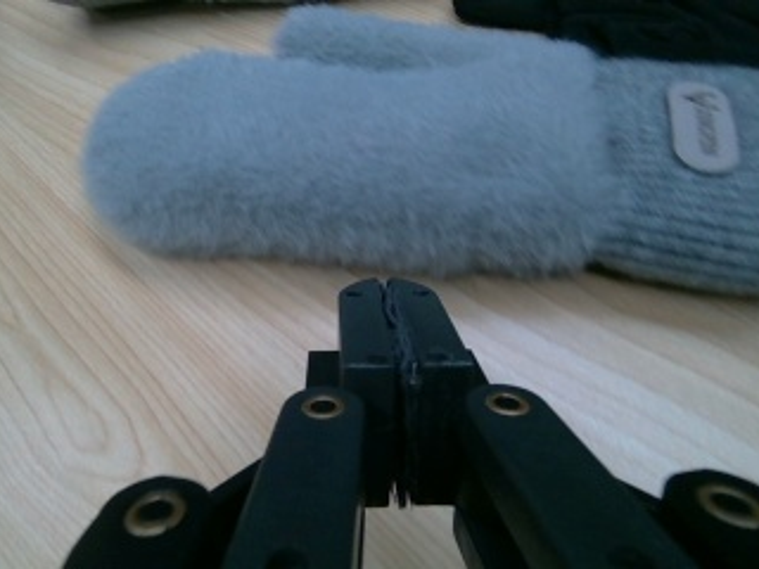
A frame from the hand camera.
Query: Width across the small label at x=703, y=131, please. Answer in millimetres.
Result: Around 17 mm
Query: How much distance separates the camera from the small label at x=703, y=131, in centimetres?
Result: Around 14.0 cm
